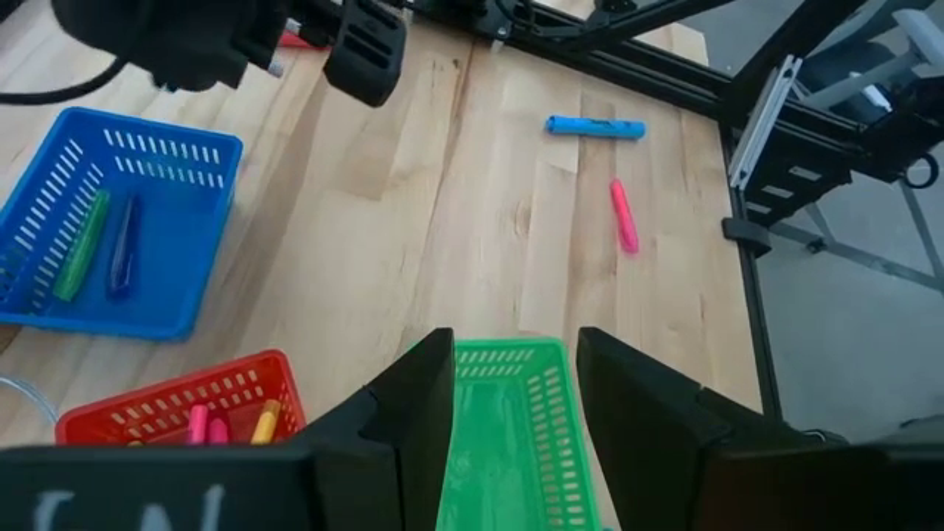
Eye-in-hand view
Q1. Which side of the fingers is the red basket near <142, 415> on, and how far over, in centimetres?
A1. Close to 20 centimetres left.

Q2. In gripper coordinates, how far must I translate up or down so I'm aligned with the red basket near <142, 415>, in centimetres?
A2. The TCP, moving up or down in gripper coordinates to center on the red basket near <142, 415>, needs to go 12 centimetres down.

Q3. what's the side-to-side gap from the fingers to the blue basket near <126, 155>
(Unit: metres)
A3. It comes to 0.27 metres left.

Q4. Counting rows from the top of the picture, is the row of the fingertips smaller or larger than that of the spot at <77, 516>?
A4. The row number is smaller for the fingertips.

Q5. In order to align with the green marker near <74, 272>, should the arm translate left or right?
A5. Left.

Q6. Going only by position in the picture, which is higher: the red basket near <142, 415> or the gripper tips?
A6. The gripper tips are higher in the picture.

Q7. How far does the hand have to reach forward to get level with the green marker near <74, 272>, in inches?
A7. Still 8 inches.

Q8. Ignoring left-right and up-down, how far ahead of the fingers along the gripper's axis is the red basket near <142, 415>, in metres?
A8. I'd say 0.13 metres.

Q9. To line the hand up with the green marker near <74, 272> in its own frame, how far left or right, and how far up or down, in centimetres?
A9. It's 28 centimetres left and 5 centimetres down in the gripper's frame.

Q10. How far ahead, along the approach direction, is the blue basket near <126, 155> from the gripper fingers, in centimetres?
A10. Roughly 26 centimetres.

